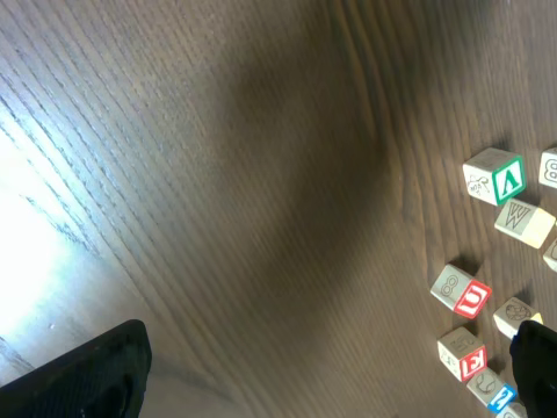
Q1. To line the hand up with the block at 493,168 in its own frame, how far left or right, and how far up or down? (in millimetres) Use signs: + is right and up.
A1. [+122, -22]

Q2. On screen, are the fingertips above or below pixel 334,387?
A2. above

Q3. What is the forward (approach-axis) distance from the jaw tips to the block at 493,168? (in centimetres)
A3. 19.0

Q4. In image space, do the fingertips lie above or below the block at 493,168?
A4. below

